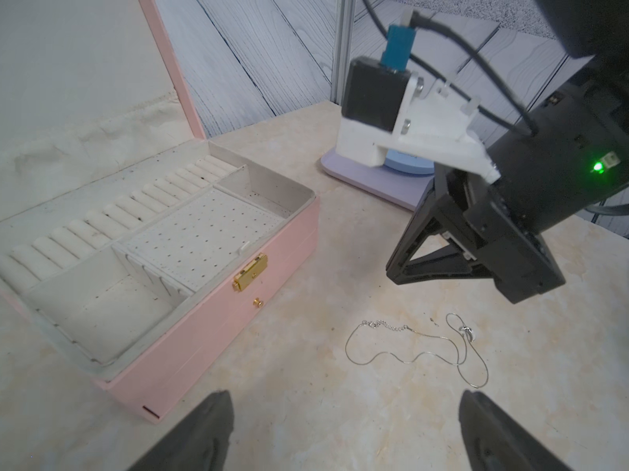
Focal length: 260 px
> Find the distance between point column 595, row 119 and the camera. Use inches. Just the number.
4.2
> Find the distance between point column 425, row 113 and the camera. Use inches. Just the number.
5.1
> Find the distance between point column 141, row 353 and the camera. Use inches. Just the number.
6.5
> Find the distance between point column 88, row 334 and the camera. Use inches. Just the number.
8.5
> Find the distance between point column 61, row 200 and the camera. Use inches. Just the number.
10.0
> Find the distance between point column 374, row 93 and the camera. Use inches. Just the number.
5.0
